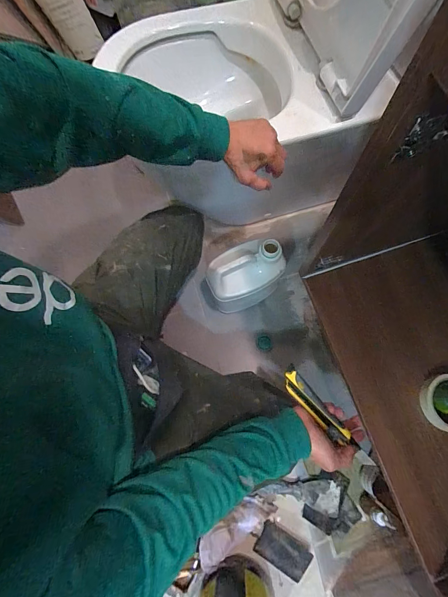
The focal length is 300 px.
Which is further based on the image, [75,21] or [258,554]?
[75,21]

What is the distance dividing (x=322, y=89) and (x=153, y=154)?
1.190ft

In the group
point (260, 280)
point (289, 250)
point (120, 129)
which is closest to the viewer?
point (120, 129)

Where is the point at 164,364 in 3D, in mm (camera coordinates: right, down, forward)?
(-102, 113, 559)

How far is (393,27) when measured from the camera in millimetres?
368

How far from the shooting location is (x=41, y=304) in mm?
381

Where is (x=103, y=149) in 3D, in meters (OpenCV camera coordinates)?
(-0.157, -0.201, 0.397)

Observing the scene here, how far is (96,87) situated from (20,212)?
73.7cm

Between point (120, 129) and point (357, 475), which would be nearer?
point (120, 129)

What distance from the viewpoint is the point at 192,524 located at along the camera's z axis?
377mm

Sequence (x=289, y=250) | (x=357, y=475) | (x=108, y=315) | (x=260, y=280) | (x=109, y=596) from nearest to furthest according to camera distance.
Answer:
(x=109, y=596) → (x=108, y=315) → (x=260, y=280) → (x=357, y=475) → (x=289, y=250)

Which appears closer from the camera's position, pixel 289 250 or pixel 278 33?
pixel 278 33

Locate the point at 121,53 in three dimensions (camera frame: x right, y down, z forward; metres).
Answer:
(-0.216, -0.528, 0.621)

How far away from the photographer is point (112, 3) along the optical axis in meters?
0.88

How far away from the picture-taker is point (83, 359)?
424 millimetres

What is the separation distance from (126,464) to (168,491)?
0.263 ft

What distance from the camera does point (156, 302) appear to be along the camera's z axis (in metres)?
0.63

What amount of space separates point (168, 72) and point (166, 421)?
738 mm

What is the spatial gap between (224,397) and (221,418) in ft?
0.14

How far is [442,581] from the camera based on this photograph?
46.3cm

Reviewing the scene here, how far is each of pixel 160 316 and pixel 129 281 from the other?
9.2 centimetres

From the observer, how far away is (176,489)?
398 mm

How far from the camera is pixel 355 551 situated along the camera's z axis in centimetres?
70.9
